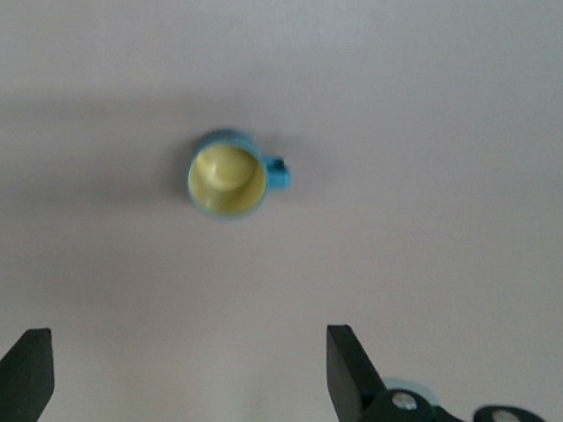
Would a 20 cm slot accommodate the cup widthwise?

yes

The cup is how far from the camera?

55.6 cm

